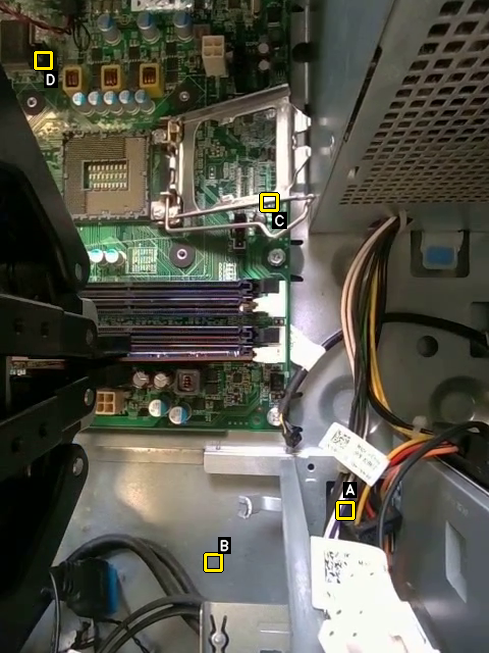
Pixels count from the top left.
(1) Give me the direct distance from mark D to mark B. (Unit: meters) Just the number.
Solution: 0.260
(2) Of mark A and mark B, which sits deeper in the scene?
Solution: mark B
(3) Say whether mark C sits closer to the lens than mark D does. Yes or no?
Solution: yes
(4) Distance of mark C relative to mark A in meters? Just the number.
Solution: 0.128
